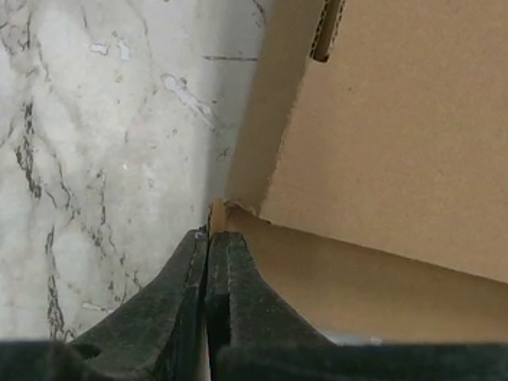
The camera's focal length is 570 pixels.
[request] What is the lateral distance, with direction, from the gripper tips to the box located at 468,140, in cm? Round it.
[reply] Something like 7 cm to the right.
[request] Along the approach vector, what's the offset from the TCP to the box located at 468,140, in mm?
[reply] About 17 mm, forward only.
